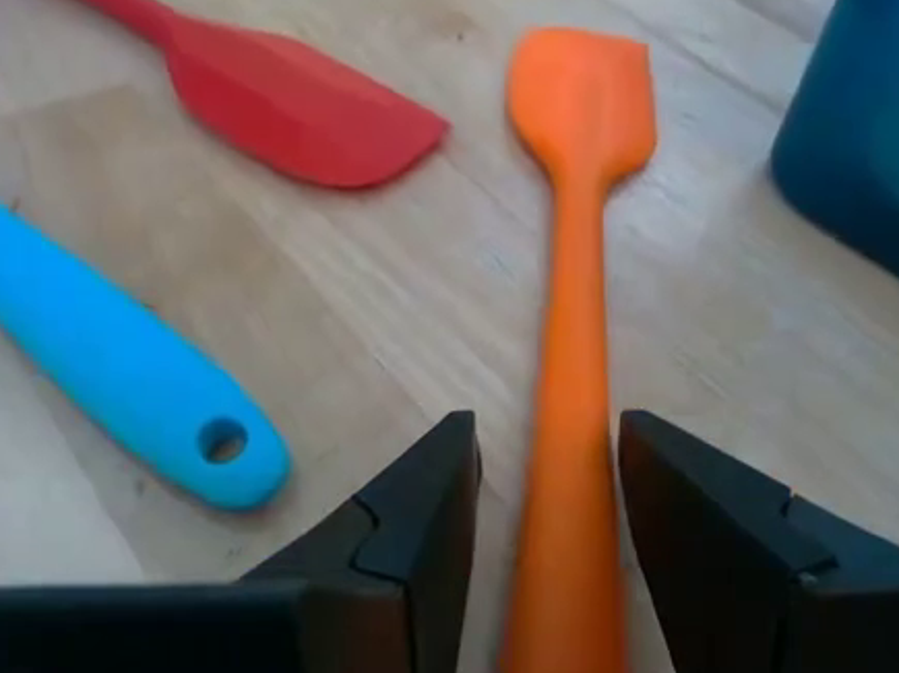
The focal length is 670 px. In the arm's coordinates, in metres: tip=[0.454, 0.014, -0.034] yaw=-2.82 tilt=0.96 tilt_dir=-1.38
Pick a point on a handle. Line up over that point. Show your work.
Handle: at (565, 539)
Going straight down, the gripper lands at: (536, 437)
Gap right in the picture: about 0.003 m
Gap up in the picture: about -0.017 m
Picture right, in the arm's axes = (cos(yaw), sin(yaw)) = (cos(-2.82), sin(-2.82)) = (-0.949, -0.316)
Picture up, in the arm's axes = (-sin(yaw), cos(yaw)) = (0.316, -0.949)
Move = gap right * picture right + gap up * picture up = 0.003 * (-0.949, -0.316) + (-0.017) * (0.316, -0.949) = (-0.008, 0.015) m
Goal = tip + move = (0.454, 0.014) + (-0.008, 0.015) = (0.446, 0.029) m
Distance to move = sqrt((-0.008)^2 + 0.015^2) = 0.017 m
Lined up to begin with (within 0.02 m)? 0.017 < 0.02, so yes
